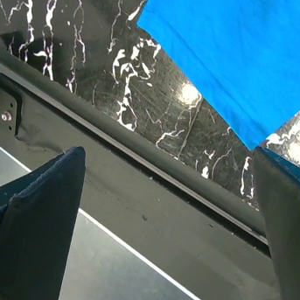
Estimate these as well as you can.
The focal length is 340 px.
Is it a move to the right to line the TCP up with the metal rail at pixel (151, 158)? Answer yes or no. No
What's the camera's distance to the metal rail at pixel (151, 158) in centimetres? About 39.2 cm
